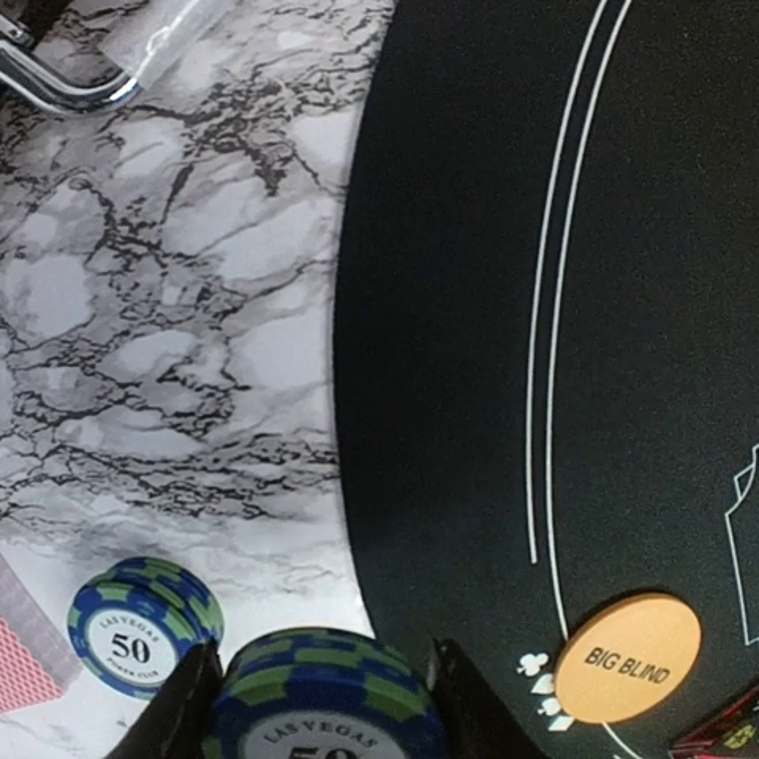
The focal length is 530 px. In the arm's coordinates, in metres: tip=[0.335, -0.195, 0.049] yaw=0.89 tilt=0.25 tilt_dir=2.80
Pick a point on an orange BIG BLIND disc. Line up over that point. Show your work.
Orange BIG BLIND disc: pixel (628, 660)
Spot straight below the gripper: (338, 564)
Error right in the image ≈ 0.086 m
Error up in the image ≈ -0.035 m
Image right, in the arm's axes = (cos(yaw), sin(yaw)) = (cos(0.89), sin(0.89)) = (0.629, 0.777)
Image up, in the arm's axes = (-sin(yaw), cos(yaw)) = (-0.777, 0.629)
Move = error right * image right + error up * image up = 0.086 * (0.629, 0.777) + (-0.035) * (-0.777, 0.629) = (0.081, 0.045) m
Target = tip + move = (0.335, -0.195) + (0.081, 0.045) = (0.416, -0.150) m
Length of the move = sqrt(0.081^2 + 0.045^2) = 0.093 m
Lined up to begin with (within 0.02 m)? 0.093 >= 0.02, so no
